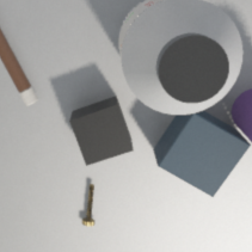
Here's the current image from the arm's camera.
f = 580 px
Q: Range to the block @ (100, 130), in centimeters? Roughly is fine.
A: 39
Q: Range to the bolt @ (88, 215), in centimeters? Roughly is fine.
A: 43
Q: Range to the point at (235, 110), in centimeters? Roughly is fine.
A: 41
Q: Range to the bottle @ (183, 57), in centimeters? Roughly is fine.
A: 26
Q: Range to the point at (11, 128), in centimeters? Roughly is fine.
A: 42
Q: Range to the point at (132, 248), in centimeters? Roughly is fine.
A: 44
